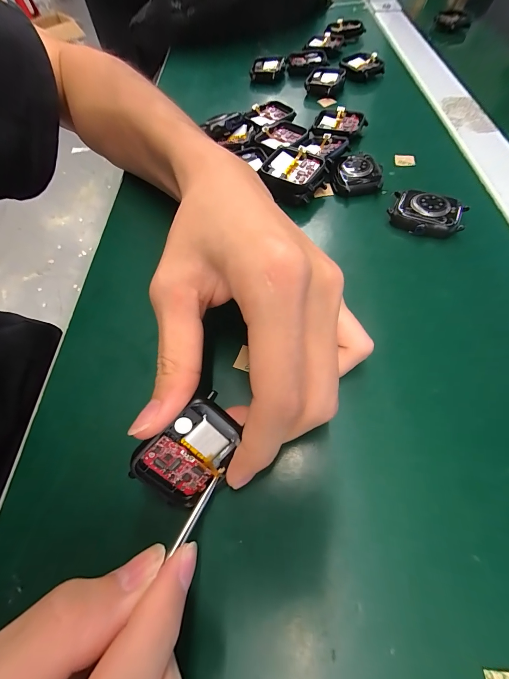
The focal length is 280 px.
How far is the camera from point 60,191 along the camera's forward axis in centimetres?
153.7

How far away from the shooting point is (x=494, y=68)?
911 mm

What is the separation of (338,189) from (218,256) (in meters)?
0.157

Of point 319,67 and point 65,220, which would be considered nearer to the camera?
point 319,67

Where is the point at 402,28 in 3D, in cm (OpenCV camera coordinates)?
(21.2, -44.5, 40.4)

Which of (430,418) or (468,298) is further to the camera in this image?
(468,298)

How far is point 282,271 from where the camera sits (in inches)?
3.73

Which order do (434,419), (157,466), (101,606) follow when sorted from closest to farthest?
(101,606) → (157,466) → (434,419)

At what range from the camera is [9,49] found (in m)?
0.202

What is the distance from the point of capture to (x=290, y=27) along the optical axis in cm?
39.0

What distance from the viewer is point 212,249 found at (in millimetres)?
117

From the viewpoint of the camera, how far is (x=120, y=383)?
0.517 ft

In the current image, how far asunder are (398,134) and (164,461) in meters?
0.339

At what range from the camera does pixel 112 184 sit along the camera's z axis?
1.516 meters

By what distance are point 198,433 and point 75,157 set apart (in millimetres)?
2187

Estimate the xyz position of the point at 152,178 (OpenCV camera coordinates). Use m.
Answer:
(-0.075, -0.118, 0.206)

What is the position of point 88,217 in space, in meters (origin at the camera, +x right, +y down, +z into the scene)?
(-0.848, -0.624, 1.443)

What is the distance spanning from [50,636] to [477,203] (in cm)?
30.7

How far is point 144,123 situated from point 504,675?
31.1 cm

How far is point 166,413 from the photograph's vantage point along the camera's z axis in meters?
0.110

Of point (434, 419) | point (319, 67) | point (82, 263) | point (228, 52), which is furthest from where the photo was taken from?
point (82, 263)

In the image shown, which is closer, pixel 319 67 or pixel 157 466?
pixel 157 466

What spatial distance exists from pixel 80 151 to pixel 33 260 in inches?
34.89
